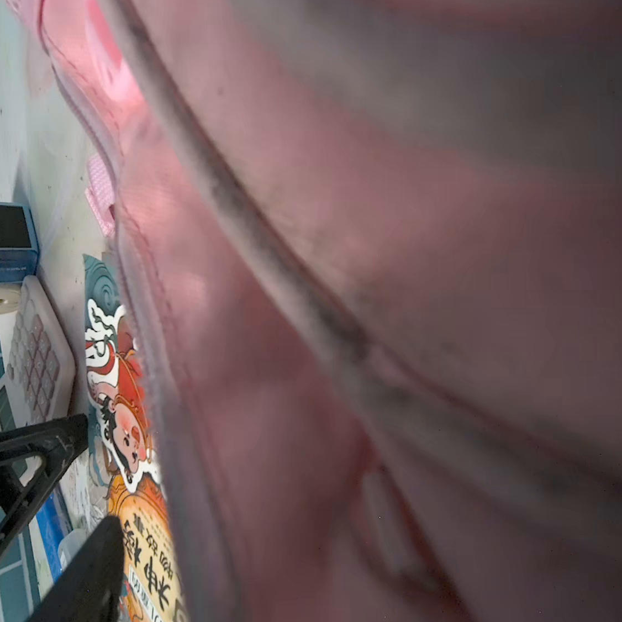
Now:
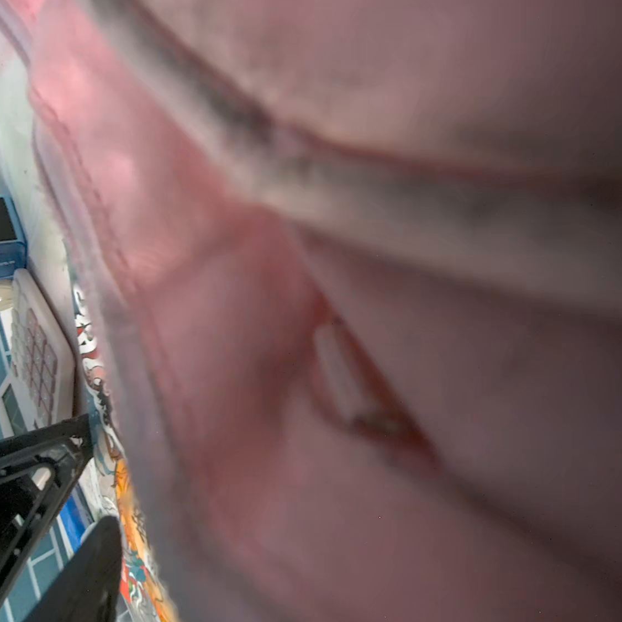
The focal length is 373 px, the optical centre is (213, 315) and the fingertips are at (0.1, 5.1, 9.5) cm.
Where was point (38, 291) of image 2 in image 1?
[45, 298]
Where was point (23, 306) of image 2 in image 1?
[30, 311]
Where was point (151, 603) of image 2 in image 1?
[128, 619]
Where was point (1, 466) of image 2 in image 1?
out of view
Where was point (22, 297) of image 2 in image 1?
[29, 302]
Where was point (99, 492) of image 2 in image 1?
[87, 500]
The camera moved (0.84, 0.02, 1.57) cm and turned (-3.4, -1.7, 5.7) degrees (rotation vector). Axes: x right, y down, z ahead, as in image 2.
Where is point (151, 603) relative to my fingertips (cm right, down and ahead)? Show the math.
Match in image 1: (128, 619)
Lens distortion: small, but non-square pixels can throw off triangulation
Depth ≈ 22.1 cm
Right of the camera ≈ -3.7 cm
Down from the camera ≈ 15.9 cm
From the fingertips = (right, down, depth) - fingertips = (-3.7, 15.9, 22.1) - (0.1, 5.1, 9.5) = (-3.8, 10.8, 12.6) cm
Is that point where the fingertips would close? no
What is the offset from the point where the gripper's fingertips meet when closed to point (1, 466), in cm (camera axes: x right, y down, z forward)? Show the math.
Match in image 1: out of view, so can't triangulate
Depth ≈ 20.4 cm
Right of the camera ≈ -11.6 cm
Down from the camera ≈ 7.7 cm
From the fingertips = (right, down, depth) - fingertips = (-11.6, 7.7, 20.4) - (0.1, 5.1, 9.5) = (-11.7, 2.6, 10.9) cm
Is that point where the fingertips would close? no
